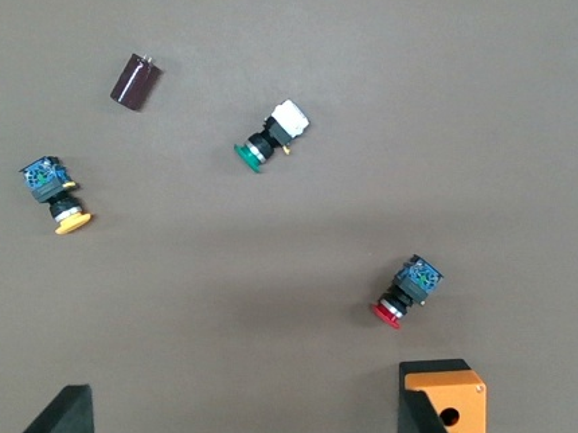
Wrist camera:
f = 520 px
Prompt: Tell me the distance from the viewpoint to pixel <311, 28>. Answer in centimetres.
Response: Relative to the camera, pixel <311, 28> sits at a depth of 53.9 centimetres.

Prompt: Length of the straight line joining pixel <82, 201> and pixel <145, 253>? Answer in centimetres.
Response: The straight-line distance between pixel <82, 201> and pixel <145, 253> is 8.9 centimetres.

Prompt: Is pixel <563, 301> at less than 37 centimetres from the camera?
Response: no

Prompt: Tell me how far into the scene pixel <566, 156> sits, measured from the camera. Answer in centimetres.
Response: In camera coordinates, pixel <566, 156> has a depth of 56.2 centimetres.

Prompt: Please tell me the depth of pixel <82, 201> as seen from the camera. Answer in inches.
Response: Pixel <82, 201> has a depth from the camera of 22.2 inches.

